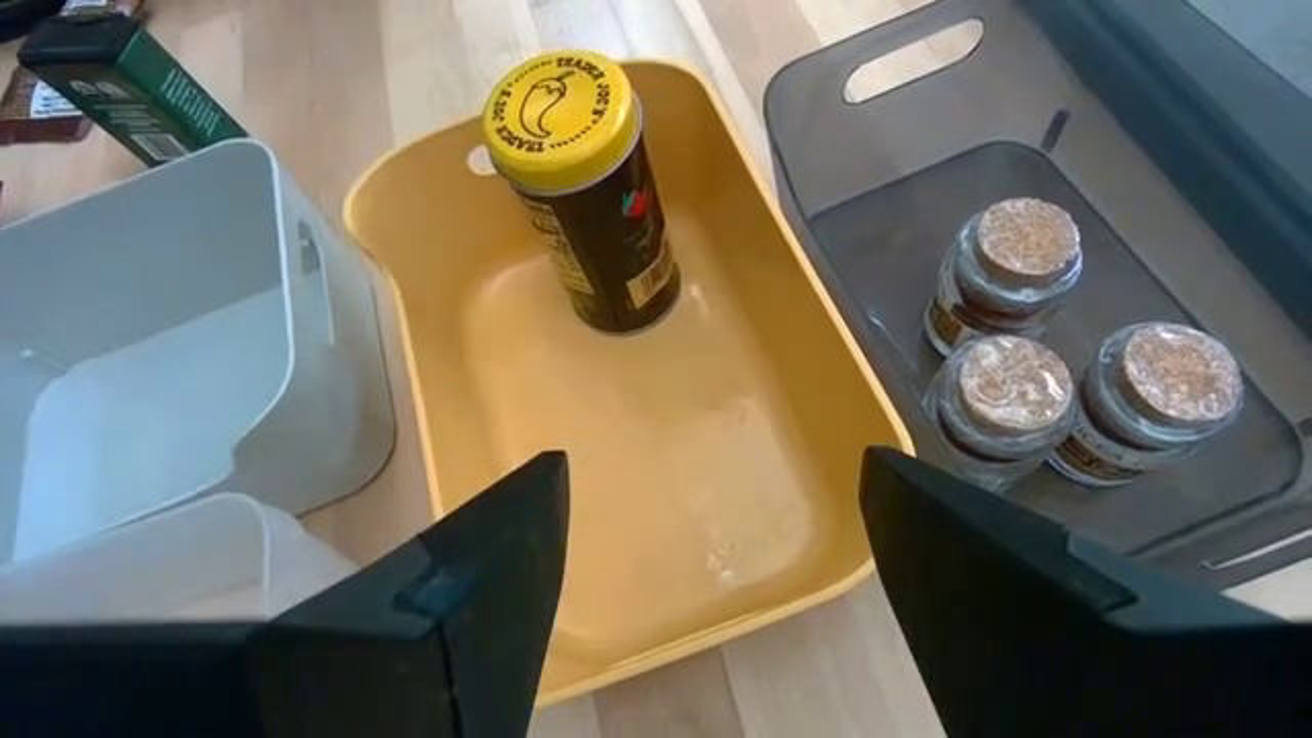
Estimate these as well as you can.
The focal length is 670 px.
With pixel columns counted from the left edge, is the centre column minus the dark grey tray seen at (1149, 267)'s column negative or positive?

Negative.

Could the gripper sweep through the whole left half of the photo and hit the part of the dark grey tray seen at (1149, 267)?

No.

